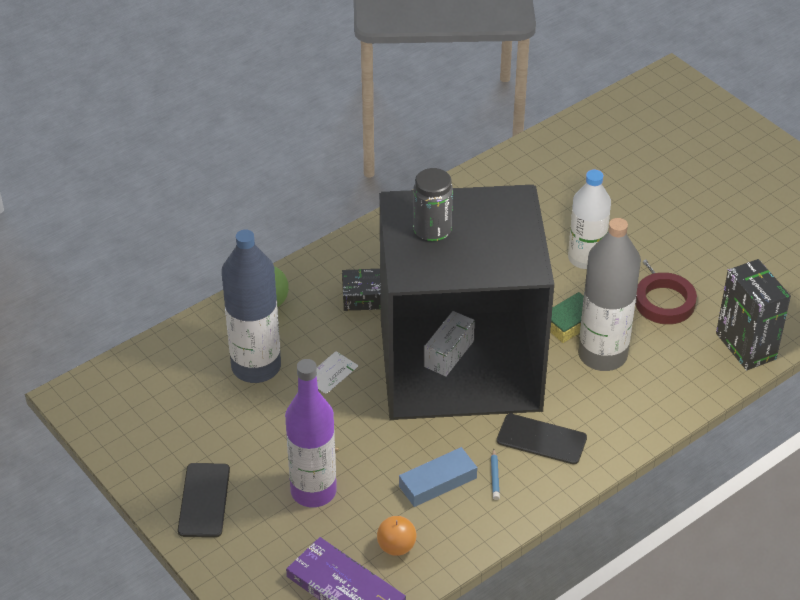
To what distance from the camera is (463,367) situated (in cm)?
307.0

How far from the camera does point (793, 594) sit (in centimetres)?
276.5

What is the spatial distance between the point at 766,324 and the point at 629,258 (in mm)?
288

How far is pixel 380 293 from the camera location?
3.102 meters

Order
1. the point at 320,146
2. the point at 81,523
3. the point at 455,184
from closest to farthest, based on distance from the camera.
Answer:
the point at 455,184
the point at 81,523
the point at 320,146

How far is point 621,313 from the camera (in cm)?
297.4

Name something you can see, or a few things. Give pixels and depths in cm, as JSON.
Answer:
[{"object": "bottle", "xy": [310, 441], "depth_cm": 274.5}, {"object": "box", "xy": [449, 343], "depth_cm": 303.4}]

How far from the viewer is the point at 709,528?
238.6 centimetres

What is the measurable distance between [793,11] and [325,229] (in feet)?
5.245

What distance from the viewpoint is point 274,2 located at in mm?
5072

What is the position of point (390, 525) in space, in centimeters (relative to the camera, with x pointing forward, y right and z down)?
(276.8, -1.5, 35.5)

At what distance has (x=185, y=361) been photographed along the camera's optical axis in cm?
308.9

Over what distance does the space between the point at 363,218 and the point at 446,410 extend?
0.510 m

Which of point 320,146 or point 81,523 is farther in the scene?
point 320,146

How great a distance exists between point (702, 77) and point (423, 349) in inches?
38.21

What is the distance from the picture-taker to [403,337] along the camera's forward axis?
3120mm

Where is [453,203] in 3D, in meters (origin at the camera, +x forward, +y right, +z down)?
(2.919, 0.089, -0.160)

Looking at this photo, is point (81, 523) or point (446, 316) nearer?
point (446, 316)
